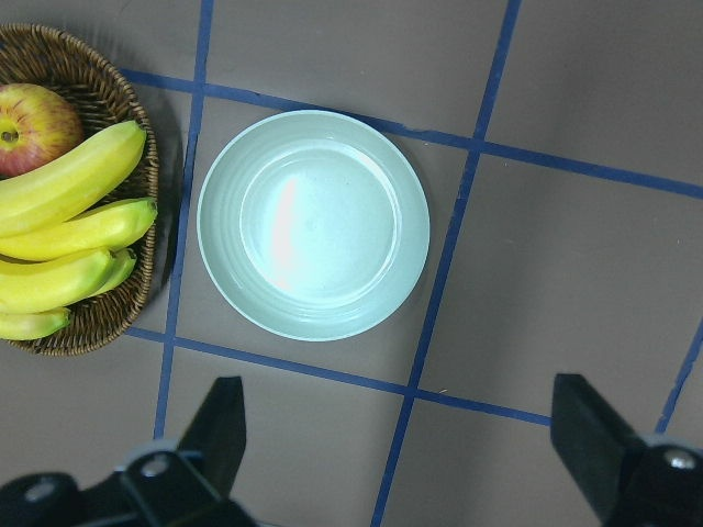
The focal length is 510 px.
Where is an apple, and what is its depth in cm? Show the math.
Pixel: (32, 127)
Edge pixels: (41, 86), (41, 166)
Size in the image = 166 - 86 = 80 px
Actual size ≈ 6.2 cm
Depth = focal length * actual size / size in the image = 510 * 6.2 / 80 = 39.5 cm
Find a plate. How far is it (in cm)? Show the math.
Pixel: (313, 224)
Edge pixels: (197, 226), (430, 226)
Size in the image = 430 - 197 = 233 px
Actual size ≈ 19.7 cm
Depth = focal length * actual size / size in the image = 510 * 19.7 / 233 = 43.1 cm
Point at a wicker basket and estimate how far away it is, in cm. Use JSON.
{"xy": [93, 328], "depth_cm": 46.5}
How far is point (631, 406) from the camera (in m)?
0.48
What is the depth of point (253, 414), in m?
0.51
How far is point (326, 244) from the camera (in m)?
0.45
